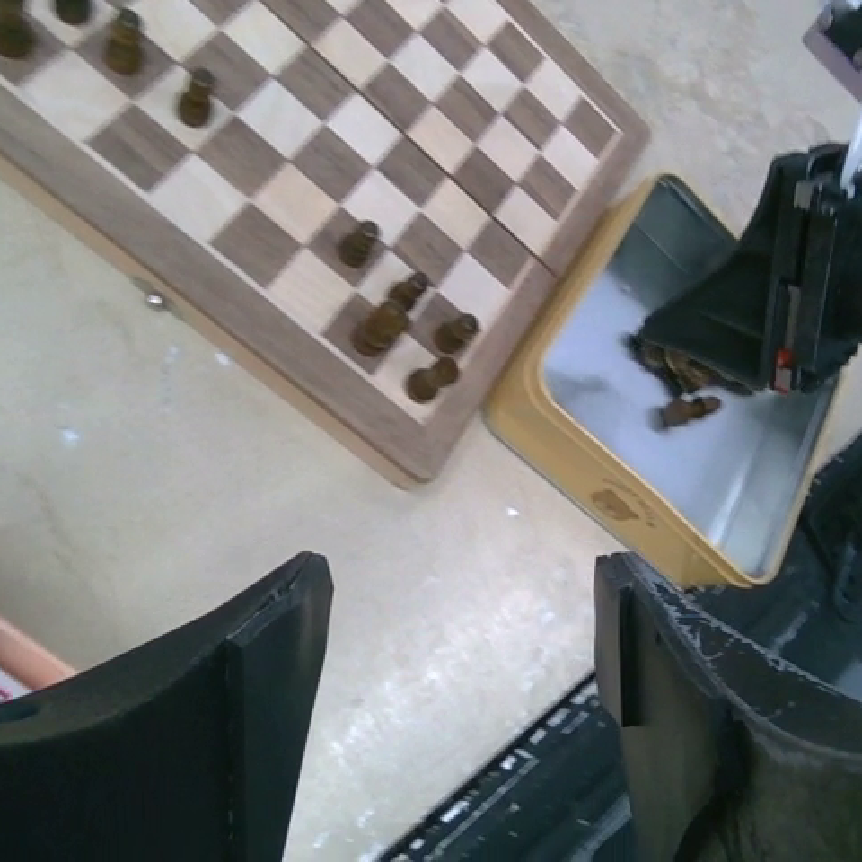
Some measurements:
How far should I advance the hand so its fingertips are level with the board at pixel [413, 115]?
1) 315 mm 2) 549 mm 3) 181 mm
1)
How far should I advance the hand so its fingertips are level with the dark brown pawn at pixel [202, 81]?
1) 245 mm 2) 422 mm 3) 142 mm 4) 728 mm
1)
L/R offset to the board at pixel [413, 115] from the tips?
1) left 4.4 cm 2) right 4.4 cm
1)
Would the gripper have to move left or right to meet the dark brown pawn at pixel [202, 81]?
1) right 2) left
2)
